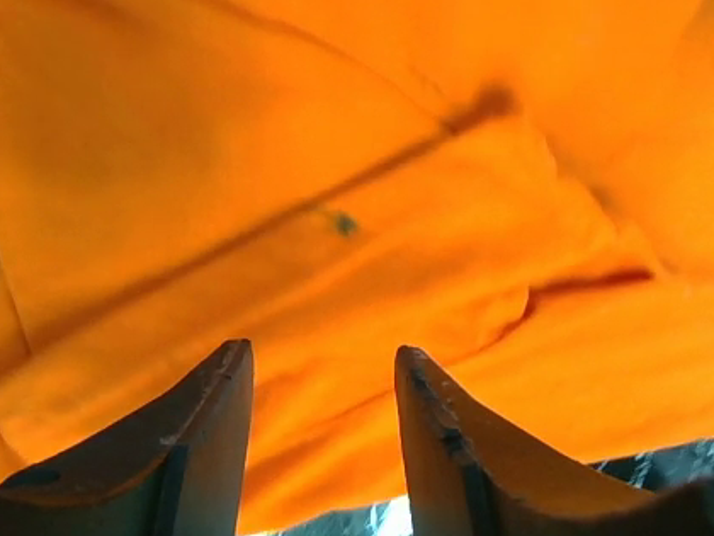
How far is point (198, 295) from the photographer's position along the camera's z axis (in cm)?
17.3

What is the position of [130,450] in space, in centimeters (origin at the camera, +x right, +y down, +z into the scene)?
(-2.8, 2.3, 8.2)

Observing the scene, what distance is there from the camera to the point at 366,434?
0.778ft

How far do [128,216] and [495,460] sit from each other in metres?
0.110

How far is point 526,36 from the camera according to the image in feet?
0.627

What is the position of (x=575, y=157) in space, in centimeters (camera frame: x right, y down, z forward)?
(7.3, -3.7, 22.5)

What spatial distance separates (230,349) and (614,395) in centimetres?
23.6

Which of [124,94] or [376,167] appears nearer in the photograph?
[124,94]

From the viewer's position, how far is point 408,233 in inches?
7.48

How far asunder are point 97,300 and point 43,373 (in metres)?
0.022

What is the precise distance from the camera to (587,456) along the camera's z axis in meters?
0.324

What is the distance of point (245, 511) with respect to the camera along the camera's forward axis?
0.708 feet

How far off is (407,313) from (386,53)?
72mm

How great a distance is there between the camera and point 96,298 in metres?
0.161

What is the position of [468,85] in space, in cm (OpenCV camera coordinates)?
(3.1, -5.1, 18.9)

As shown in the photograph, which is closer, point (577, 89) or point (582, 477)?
point (582, 477)

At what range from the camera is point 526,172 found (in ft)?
0.638

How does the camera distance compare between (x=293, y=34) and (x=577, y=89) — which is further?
(x=577, y=89)

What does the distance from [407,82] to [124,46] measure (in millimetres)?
74

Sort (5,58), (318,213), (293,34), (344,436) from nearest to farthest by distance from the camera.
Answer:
(5,58) < (293,34) < (318,213) < (344,436)

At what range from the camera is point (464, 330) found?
0.238m

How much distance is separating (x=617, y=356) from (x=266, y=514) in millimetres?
172

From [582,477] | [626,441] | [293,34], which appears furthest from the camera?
[626,441]
